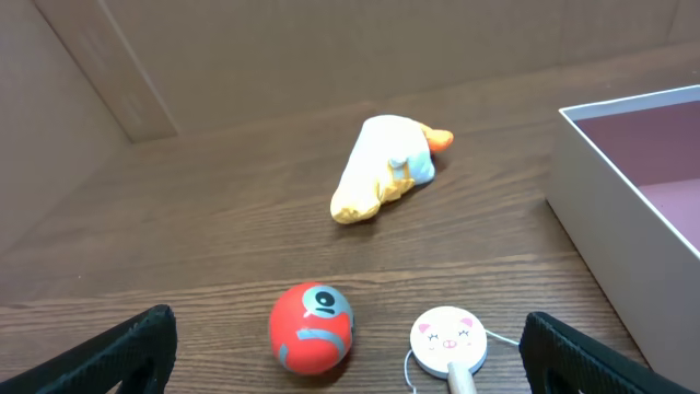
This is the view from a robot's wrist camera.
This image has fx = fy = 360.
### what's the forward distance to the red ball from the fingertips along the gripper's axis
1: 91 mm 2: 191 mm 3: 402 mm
1

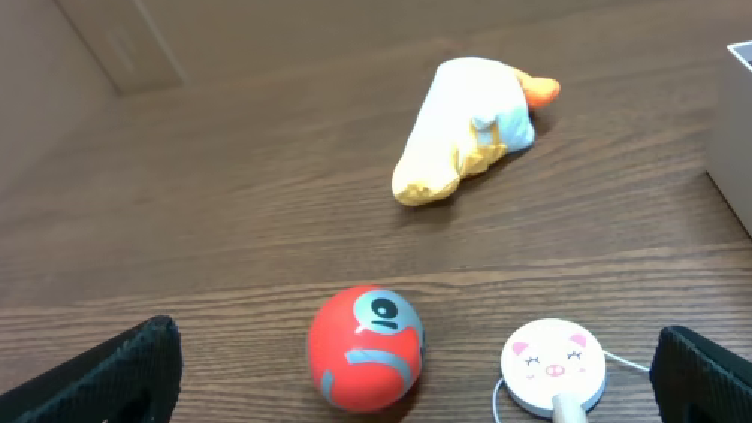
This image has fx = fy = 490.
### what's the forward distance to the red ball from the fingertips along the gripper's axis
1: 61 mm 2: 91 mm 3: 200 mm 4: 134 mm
2

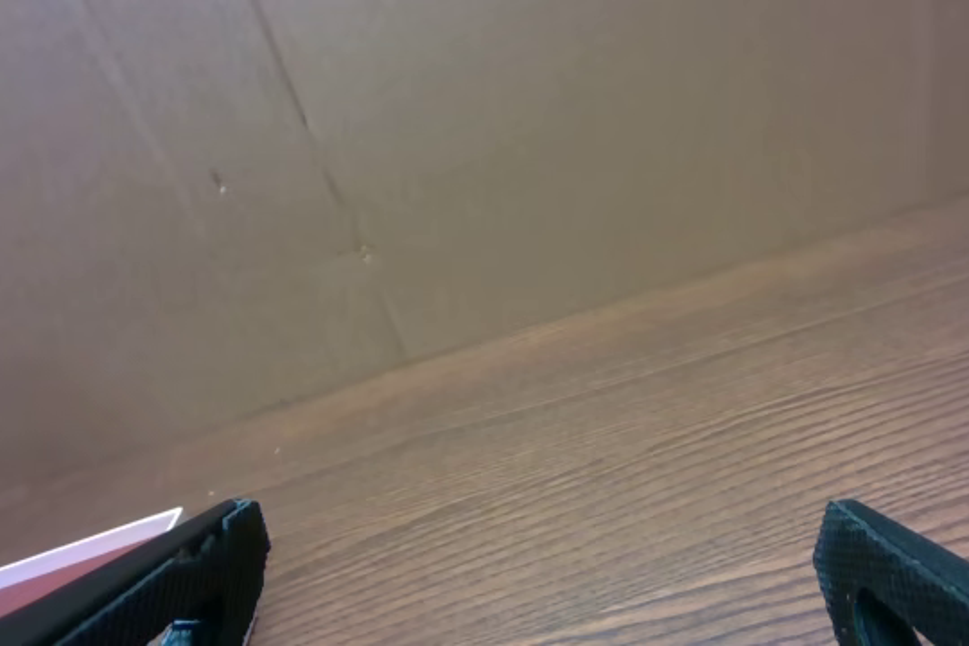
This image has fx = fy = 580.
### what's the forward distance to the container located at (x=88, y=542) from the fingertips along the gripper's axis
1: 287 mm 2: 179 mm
2

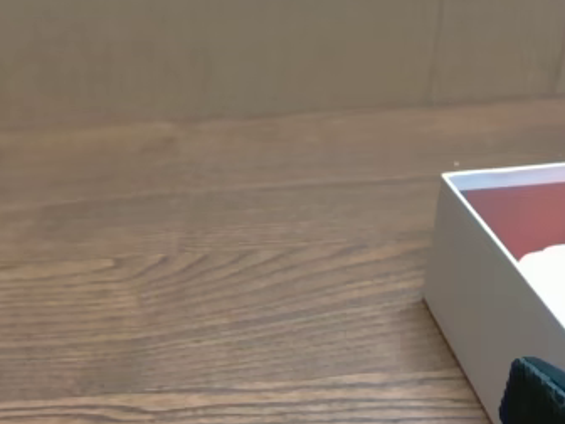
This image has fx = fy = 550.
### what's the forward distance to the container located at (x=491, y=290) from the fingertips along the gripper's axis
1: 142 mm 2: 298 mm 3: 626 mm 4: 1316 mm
1

